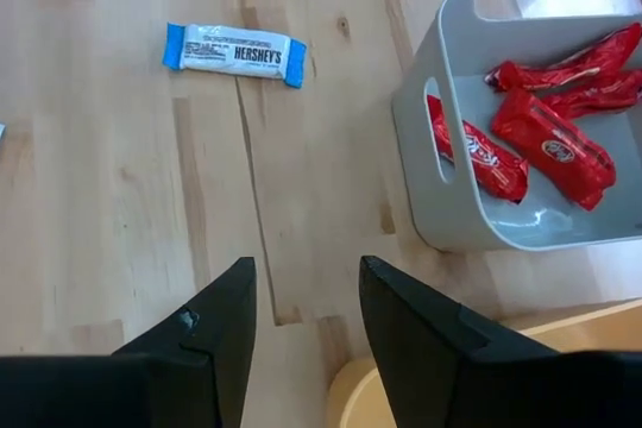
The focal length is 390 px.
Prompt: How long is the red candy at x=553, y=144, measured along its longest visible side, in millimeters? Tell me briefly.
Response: From one end to the other, the red candy at x=553, y=144 is roughly 85mm.

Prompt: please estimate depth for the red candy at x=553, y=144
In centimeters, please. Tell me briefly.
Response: The estimated depth of the red candy at x=553, y=144 from the camera is 24.8cm.

